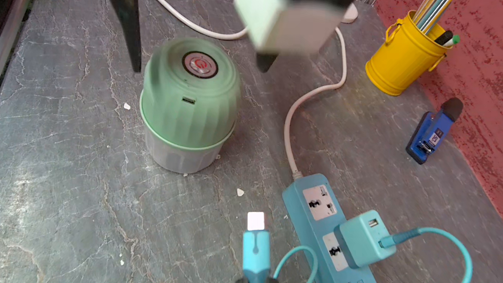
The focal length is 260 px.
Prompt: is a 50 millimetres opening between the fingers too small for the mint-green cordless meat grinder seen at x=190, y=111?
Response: yes

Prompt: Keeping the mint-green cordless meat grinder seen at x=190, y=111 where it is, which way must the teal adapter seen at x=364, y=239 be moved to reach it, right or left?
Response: left

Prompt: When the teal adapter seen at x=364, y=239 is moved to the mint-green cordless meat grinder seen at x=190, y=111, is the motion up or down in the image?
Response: up

